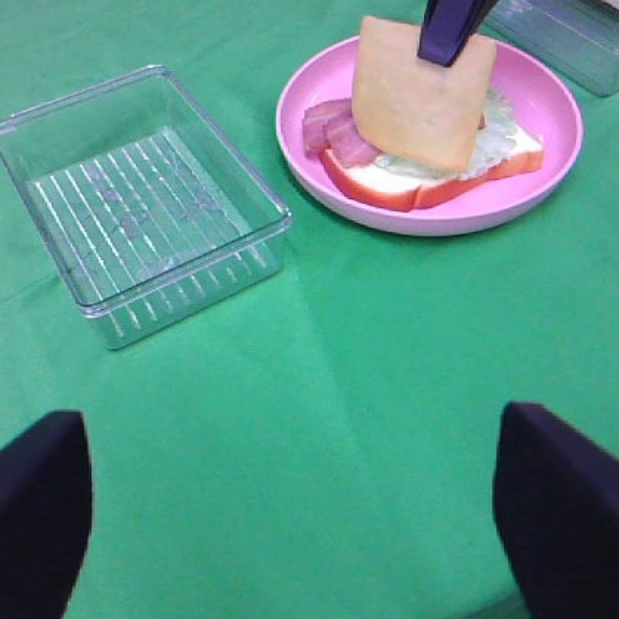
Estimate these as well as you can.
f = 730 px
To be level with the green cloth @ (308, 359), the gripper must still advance 10.7 inches.
